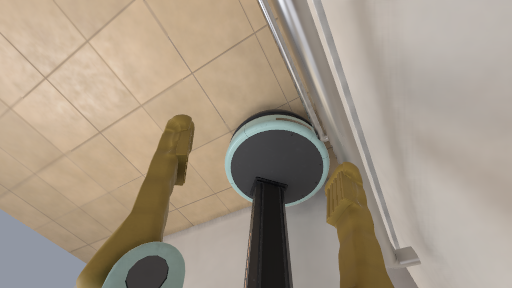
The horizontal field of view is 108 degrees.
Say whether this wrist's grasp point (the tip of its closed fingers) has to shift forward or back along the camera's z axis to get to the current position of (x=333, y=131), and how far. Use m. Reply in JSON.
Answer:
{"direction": "forward", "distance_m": 0.031}

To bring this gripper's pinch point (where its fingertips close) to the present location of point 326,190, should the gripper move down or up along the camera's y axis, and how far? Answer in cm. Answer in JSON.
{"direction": "down", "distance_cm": 2.6}

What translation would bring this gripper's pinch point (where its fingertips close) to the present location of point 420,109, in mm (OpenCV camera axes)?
(114, -33, 1)

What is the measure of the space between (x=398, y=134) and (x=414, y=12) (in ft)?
0.393

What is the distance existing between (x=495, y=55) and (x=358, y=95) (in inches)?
7.32

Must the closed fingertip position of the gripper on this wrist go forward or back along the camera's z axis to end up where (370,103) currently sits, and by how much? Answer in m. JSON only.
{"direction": "forward", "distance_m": 0.089}

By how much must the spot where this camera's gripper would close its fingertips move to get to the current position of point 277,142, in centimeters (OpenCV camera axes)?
(7.3, -1.4, 55.7)

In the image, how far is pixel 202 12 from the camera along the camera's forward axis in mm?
682

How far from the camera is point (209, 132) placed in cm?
91.5

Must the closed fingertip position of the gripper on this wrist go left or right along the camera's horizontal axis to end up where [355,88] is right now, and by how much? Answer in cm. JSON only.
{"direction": "right", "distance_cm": 12.8}

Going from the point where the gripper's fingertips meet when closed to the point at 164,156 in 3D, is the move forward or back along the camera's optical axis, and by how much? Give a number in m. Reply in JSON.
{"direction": "back", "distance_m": 0.046}

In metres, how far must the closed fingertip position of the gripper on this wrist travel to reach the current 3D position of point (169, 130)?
0.064

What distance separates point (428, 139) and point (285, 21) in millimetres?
139

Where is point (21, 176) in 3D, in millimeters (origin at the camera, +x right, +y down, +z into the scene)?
(-1418, 197, 1135)

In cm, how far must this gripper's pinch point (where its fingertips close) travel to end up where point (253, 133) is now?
54.8

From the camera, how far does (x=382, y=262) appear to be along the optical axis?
7.4 centimetres

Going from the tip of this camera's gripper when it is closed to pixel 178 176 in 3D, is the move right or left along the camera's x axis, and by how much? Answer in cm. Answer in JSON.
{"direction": "left", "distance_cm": 4.7}

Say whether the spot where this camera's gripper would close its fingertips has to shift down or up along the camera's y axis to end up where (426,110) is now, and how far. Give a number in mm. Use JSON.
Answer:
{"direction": "up", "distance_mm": 31}

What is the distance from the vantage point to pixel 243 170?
2.503 feet

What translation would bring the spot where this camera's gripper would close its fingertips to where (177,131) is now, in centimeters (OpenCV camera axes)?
(-5.2, -1.5, -2.6)
